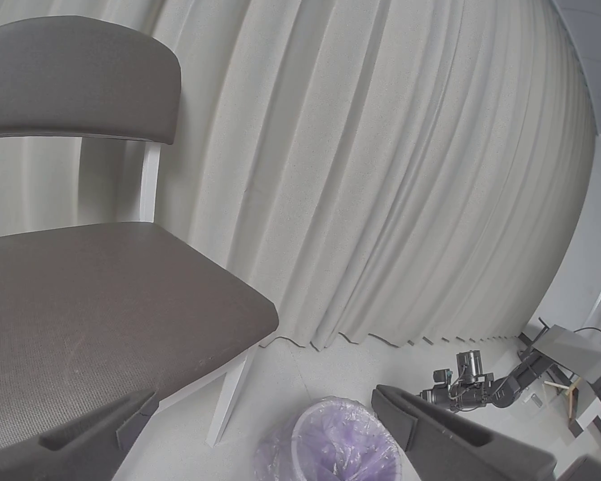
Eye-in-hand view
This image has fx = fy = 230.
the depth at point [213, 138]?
0.581 m.

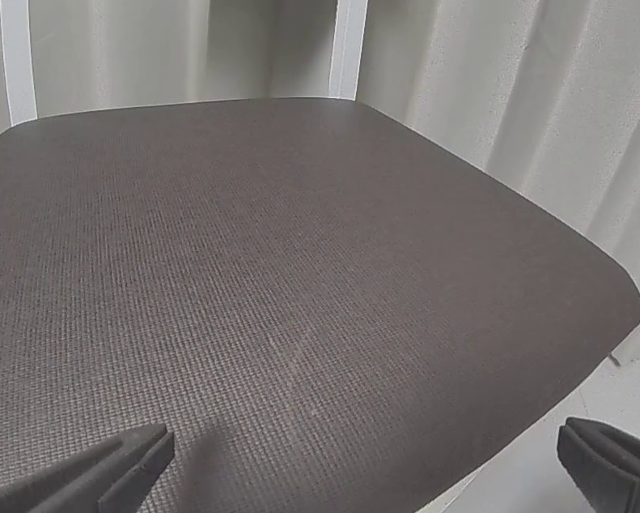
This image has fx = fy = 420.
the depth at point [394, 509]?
0.121 m.

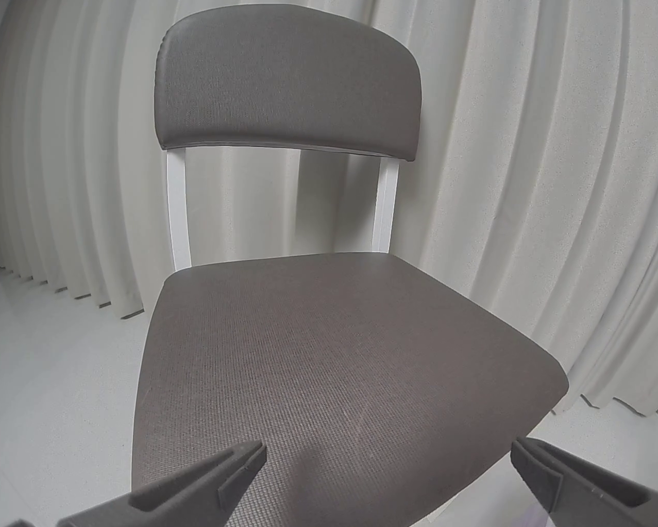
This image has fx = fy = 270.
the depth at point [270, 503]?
0.095 m.

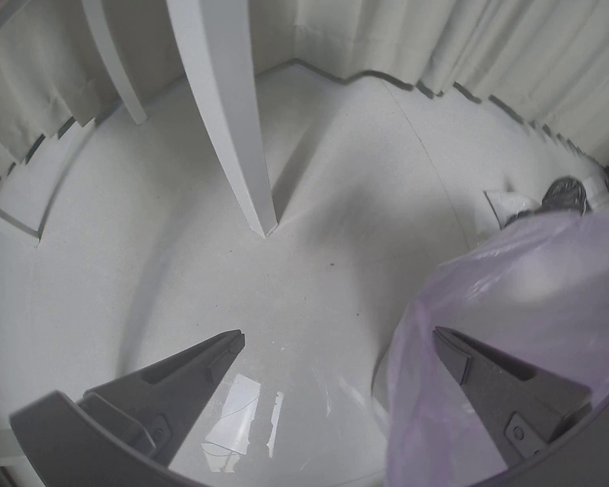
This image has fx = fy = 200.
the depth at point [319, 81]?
0.352 m.

